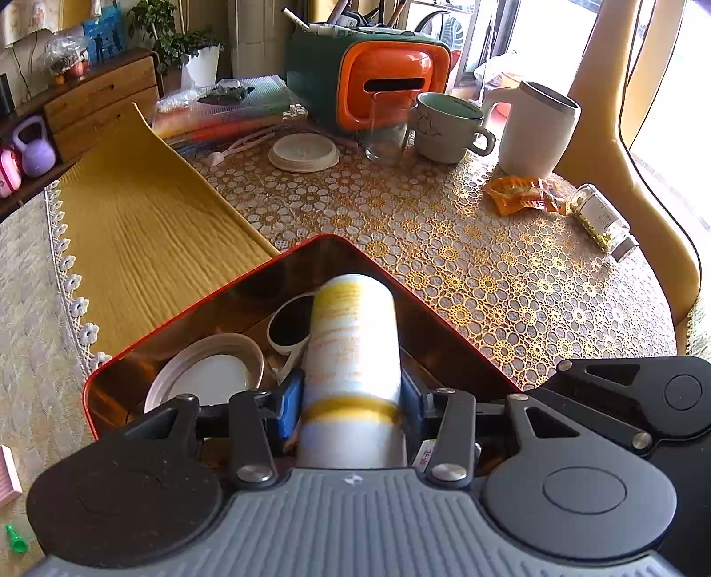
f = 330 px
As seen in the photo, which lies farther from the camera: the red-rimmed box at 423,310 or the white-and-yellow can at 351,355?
The red-rimmed box
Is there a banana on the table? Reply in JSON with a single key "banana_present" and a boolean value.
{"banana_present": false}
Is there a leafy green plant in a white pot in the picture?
Yes, there is.
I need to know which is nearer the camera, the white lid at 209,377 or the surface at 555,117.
The white lid at 209,377
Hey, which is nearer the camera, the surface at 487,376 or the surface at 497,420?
The surface at 497,420
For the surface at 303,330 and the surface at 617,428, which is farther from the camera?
The surface at 303,330
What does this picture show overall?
A black and grey gripper holds a white-and-yellow cylindrical container over a red-rimmed box, with a table of mugs and other household items behind it.
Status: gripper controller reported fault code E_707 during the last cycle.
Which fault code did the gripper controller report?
The gripper controller reported fault code E_707.
